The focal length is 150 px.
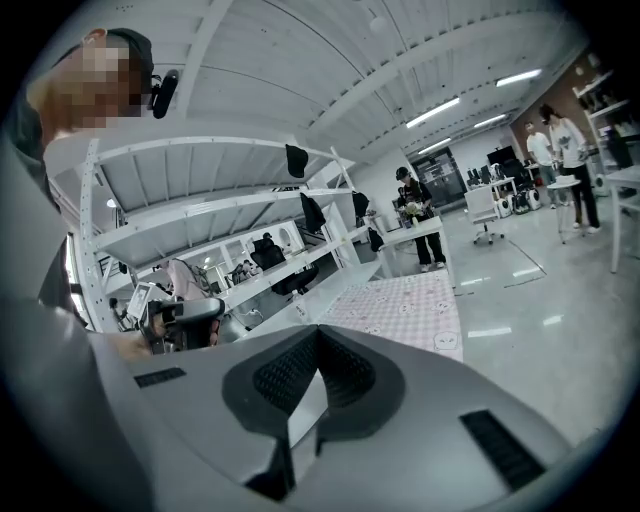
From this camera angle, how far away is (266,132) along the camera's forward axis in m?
1.58

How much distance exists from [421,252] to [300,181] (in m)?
1.97

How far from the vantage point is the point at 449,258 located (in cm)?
131.2

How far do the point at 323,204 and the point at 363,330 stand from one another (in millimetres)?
1358

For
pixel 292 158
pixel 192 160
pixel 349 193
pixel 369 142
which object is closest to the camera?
pixel 192 160

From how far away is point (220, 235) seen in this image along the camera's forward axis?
1097 mm

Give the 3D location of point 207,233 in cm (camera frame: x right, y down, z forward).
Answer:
(-79.1, -14.4, 91.2)

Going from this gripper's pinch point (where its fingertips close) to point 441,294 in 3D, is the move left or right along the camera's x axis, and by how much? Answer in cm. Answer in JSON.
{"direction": "right", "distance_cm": 54.8}

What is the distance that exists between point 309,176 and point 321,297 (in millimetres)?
1419

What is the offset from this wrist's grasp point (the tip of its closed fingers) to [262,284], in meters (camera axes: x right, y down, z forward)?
(-0.262, 0.089, 0.563)

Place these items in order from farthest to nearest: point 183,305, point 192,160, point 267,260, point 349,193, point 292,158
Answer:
point 267,260 > point 349,193 > point 292,158 > point 192,160 > point 183,305

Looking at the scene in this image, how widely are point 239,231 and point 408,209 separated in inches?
70.95

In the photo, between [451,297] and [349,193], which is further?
[349,193]

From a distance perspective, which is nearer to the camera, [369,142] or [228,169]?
[228,169]

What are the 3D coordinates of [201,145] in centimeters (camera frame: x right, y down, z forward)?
(-64.8, -59.2, 58.9)

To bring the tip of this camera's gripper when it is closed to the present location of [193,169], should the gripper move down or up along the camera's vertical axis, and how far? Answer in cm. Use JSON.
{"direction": "up", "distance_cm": 61.0}

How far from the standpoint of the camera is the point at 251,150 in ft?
2.90

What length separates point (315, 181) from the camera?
195.7 centimetres

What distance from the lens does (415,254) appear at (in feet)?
9.44

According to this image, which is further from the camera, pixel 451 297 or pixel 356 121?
pixel 356 121

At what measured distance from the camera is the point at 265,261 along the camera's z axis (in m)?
2.00

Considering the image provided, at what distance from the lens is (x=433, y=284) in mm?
660

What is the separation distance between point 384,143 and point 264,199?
4248 mm

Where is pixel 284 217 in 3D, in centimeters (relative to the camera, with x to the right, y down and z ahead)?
(-36.7, -37.4, 149.9)

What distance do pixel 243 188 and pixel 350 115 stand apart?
2332mm

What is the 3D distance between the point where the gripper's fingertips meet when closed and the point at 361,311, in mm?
739

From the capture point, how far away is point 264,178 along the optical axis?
1350mm
